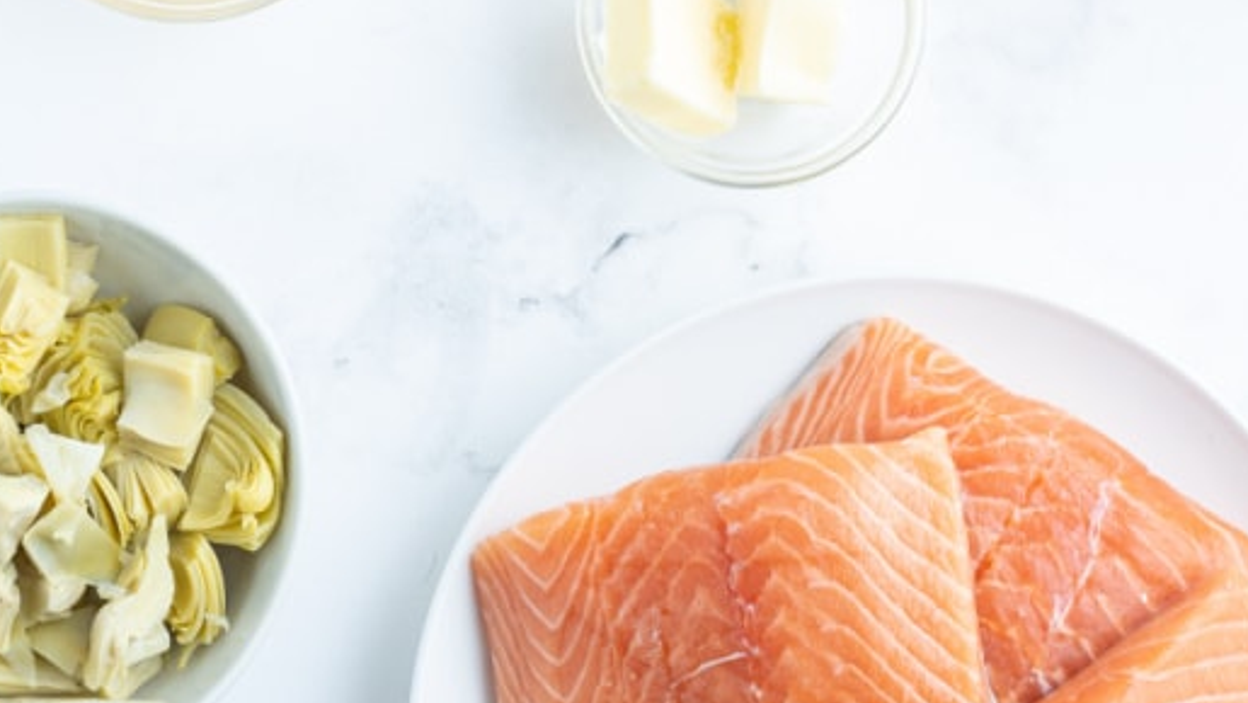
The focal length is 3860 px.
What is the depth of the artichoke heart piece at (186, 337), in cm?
85.3
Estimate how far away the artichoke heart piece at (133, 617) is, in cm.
83.4
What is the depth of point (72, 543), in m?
0.834
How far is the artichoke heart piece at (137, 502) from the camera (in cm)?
84.1
